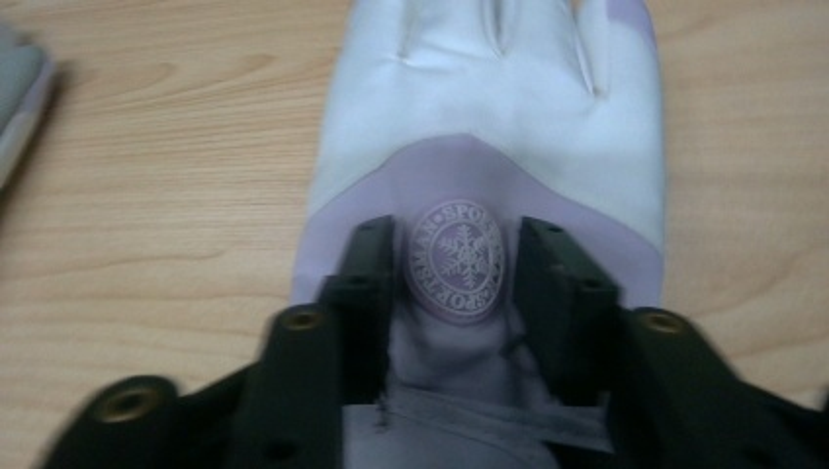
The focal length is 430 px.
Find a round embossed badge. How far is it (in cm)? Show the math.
Location: (456, 243)
Edge pixels: (455, 202), (455, 321)
Span in pixels = 321 - 202 = 119 px
Actual span ≈ 2.7 cm
Depth = focal length * actual span / span in pixels = 430 * 2.7 / 119 = 9.8 cm
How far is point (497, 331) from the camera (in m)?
0.092
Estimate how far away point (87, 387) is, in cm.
14.1
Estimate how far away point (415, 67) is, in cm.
11.4
